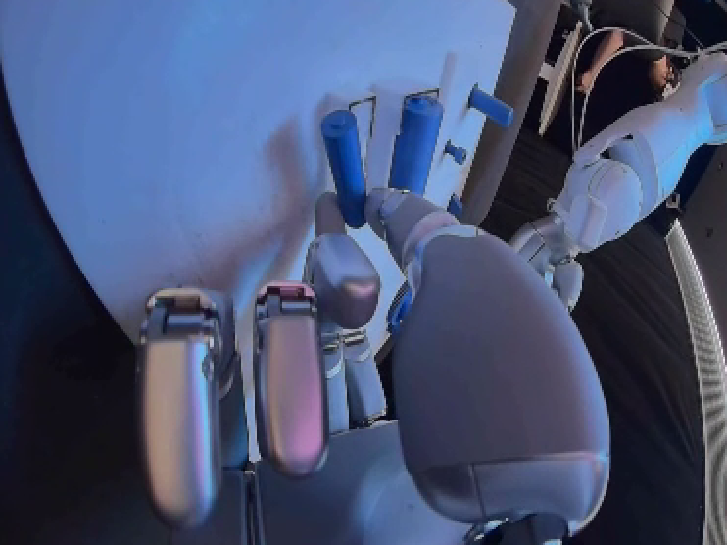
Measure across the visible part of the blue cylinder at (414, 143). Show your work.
Physical span: about 2.3 cm
Endpoints: (395, 139), (434, 148)
Apparent span = sqrt((434 - 395)^2 + (148 - 139)^2) = 40 px
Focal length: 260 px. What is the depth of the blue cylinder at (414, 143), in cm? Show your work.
Distance from the camera = focal length * physical span / apparent span = 260 * 2.3 / 40 = 14.9 cm
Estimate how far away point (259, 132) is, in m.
0.092
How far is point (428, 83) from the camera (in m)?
0.166
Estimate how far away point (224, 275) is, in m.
0.107
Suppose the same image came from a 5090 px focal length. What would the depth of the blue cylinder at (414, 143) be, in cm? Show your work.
Distance from the camera = focal length * physical span / apparent span = 5090 * 2.3 / 40 = 292.7 cm
